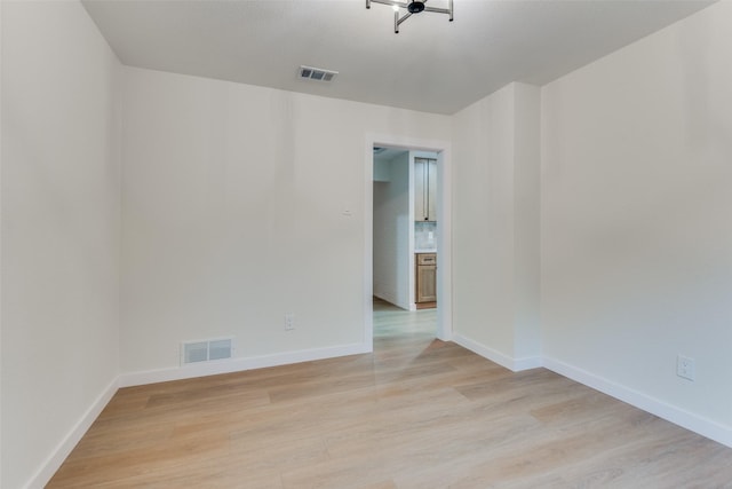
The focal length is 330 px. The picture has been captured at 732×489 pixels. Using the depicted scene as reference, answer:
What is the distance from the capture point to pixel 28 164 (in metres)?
1.39

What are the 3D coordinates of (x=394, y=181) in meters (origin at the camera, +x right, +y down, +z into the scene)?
(0.48, -1.08, 5.67)

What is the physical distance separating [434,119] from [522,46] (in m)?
1.28

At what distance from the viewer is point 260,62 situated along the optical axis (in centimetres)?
240

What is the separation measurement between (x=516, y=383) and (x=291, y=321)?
1.89m

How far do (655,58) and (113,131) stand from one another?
11.8 feet

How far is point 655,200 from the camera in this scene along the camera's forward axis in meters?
2.08

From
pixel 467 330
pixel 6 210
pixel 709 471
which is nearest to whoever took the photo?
pixel 6 210

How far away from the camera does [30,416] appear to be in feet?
4.61

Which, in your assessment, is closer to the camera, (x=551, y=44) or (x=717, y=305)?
(x=717, y=305)

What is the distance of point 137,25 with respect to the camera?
78.0 inches

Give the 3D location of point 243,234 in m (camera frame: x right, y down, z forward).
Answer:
(-1.02, -0.09, 2.76)

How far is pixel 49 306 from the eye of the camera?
1559 millimetres

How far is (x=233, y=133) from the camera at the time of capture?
272 cm

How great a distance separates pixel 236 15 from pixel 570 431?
3.06 metres

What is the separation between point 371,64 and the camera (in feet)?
7.98

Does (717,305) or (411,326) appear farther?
(411,326)

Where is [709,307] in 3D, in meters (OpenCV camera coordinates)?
(1.92, 0.35, 1.85)

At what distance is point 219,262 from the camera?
2693 millimetres

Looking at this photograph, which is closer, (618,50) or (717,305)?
(717,305)

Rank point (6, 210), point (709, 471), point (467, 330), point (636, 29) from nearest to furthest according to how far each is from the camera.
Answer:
point (6, 210) < point (709, 471) < point (636, 29) < point (467, 330)

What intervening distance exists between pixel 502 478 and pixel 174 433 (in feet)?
5.81

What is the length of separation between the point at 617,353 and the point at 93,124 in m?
3.71
